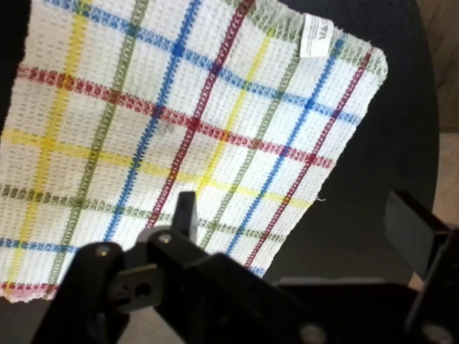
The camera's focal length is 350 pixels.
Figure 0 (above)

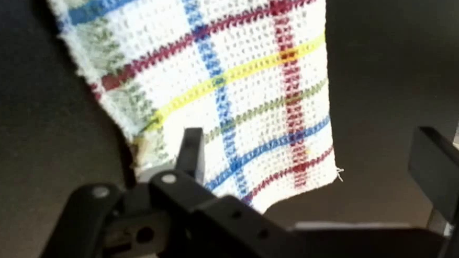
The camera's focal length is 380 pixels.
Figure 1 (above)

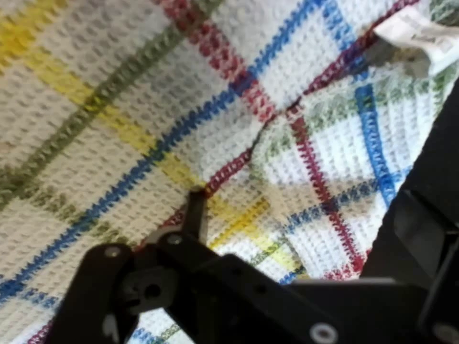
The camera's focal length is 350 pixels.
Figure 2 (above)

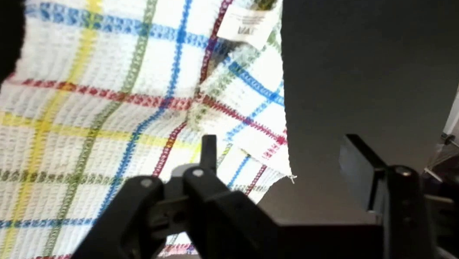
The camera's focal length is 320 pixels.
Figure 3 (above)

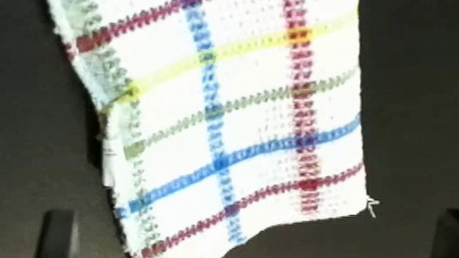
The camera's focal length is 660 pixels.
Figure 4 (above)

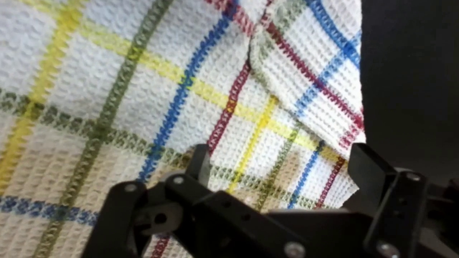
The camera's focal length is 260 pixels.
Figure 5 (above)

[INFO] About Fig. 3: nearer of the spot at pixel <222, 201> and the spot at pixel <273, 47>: The spot at pixel <222, 201>.
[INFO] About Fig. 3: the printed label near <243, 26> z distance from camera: 212 mm.
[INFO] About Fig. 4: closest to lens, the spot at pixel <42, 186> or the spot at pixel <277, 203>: The spot at pixel <42, 186>.
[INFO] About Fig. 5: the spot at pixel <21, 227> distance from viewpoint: 125 mm.
